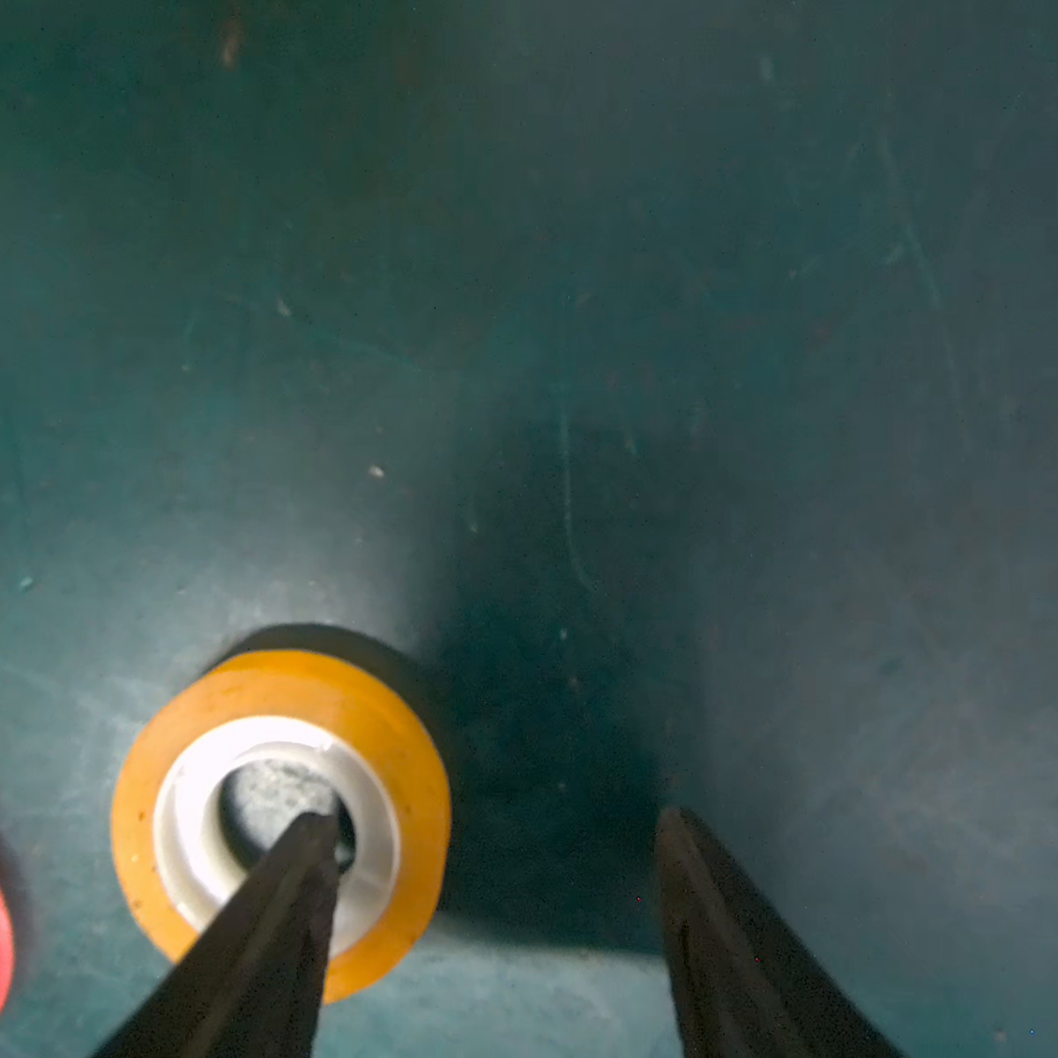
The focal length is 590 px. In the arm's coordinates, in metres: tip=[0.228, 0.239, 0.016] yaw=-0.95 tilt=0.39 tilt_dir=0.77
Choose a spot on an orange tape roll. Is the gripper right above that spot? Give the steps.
Orange tape roll: pixel (296, 707)
Going straight down, the gripper lands at: (483, 828)
Gap right in the image ~ -0.029 m
Gap up in the image ~ 0.023 m
Image right, in the arm's axes = (cos(yaw), sin(yaw)) = (cos(-0.95), sin(-0.95)) = (0.582, -0.813)
Image up, in the arm's axes = (-sin(yaw), cos(yaw)) = (0.813, 0.582)
Move = gap right * image right + gap up * image up = -0.029 * (0.582, -0.813) + 0.023 * (0.813, 0.582) = (0.002, 0.037) m
New position = tip + move = (0.228, 0.239) + (0.002, 0.037) = (0.230, 0.276) m
Length of the move = sqrt(0.002**2 + 0.037**2) = 0.037 m
Lined up (within 0.02 m)? 0.037 >= 0.02, so no
